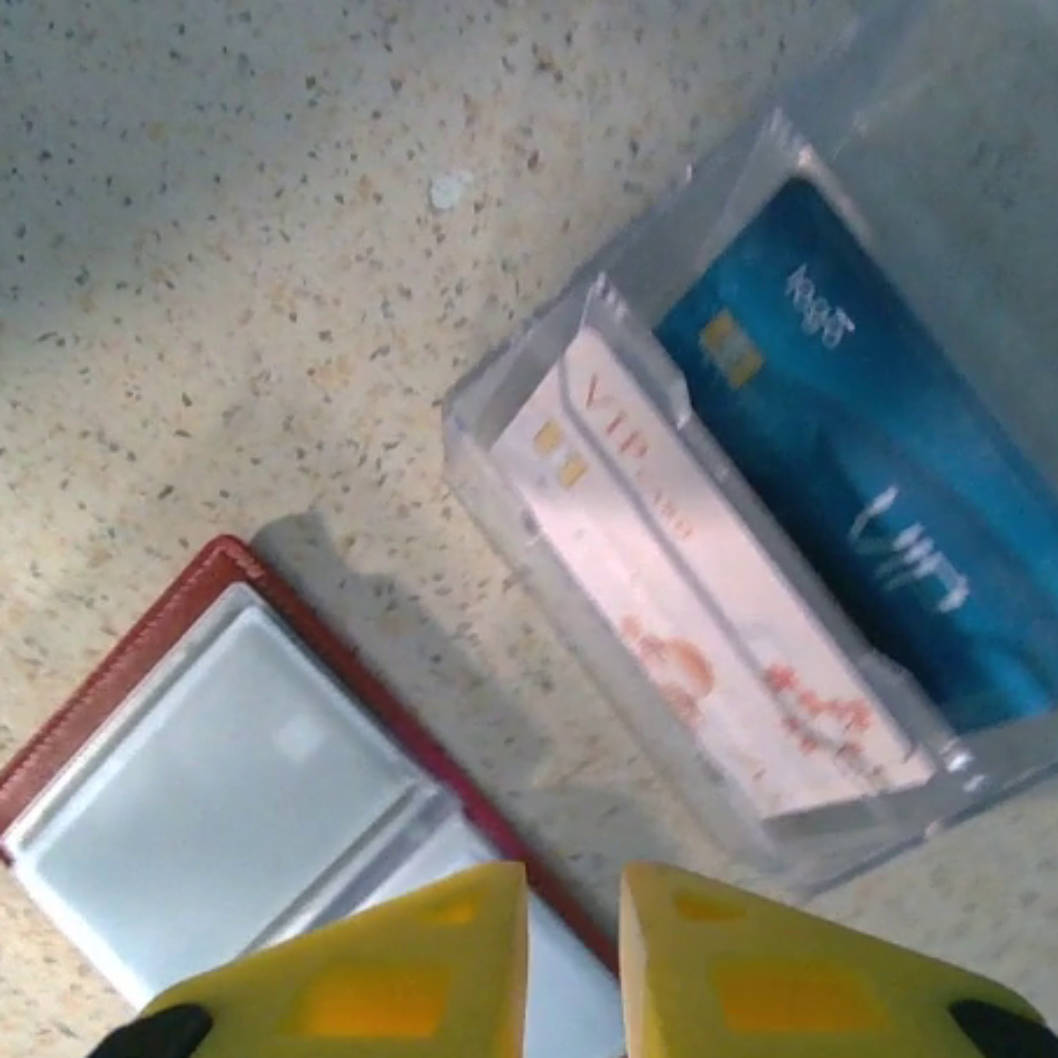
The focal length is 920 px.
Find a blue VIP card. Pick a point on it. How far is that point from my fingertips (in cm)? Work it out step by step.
Where the fingertips would meet: at (572, 909), depth ≈ 9.3 cm
Blue VIP card: at (844, 414), depth ≈ 13.9 cm
Ahead = object depth - fingertip depth = 13.9 - 9.3 = 4.6 cm
Right of the fingertips ≈ 4.2 cm
Down from the fingertips ≈ -5.8 cm
Straight-line distance = √(ahead² + right² + down²) = √(4.6² + 4.2² + (-5.8)²) = 8.5 cm
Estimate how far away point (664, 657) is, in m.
0.175
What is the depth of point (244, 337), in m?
0.207
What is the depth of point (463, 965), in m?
0.069
